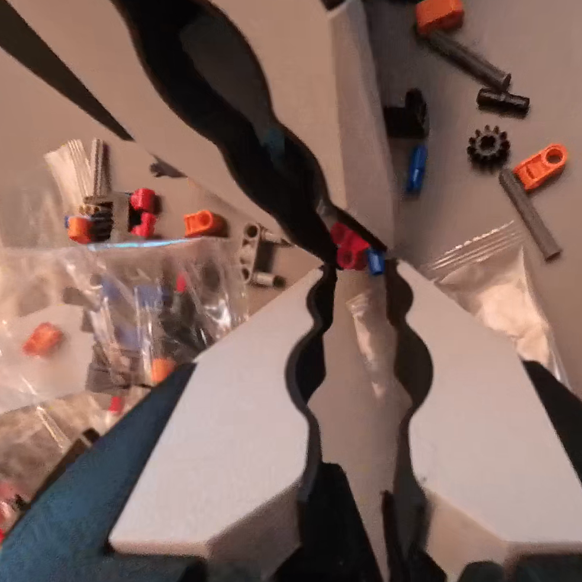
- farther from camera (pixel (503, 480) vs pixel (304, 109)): pixel (304, 109)
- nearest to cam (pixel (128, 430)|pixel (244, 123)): pixel (128, 430)
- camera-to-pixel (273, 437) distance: 7.8 centimetres
